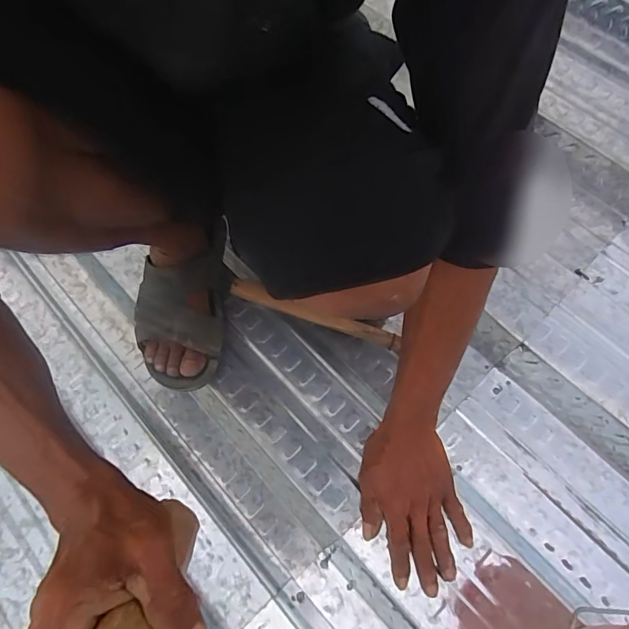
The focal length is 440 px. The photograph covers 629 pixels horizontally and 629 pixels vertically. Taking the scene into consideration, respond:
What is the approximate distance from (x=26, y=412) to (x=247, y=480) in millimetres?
322

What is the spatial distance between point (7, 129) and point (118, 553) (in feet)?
0.704

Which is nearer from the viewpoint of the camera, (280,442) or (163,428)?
(280,442)

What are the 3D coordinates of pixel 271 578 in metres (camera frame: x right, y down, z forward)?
(-0.050, 0.311, 0.517)

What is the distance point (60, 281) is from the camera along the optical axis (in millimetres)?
683

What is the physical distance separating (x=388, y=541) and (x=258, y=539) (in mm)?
162

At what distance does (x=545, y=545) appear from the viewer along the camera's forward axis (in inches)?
20.47

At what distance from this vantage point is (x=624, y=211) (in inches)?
26.32

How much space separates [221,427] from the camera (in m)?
0.592

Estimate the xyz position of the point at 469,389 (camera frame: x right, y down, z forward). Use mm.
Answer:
(209, 102, 595)

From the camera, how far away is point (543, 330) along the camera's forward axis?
56.0 centimetres

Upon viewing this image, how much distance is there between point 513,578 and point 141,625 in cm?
40.9

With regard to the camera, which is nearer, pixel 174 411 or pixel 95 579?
pixel 95 579

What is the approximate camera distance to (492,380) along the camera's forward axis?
59.6cm

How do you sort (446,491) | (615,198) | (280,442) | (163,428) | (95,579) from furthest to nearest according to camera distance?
(615,198), (163,428), (280,442), (446,491), (95,579)

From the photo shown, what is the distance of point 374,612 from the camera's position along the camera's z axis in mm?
504

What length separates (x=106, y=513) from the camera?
0.826 feet

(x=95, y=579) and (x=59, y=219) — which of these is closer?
(x=95, y=579)

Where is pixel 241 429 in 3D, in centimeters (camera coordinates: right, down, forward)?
(-9.8, 15.5, 58.9)

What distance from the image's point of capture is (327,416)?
542mm

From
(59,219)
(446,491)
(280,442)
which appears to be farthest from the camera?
(280,442)

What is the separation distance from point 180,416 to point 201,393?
0.133 feet

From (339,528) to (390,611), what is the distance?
114 mm
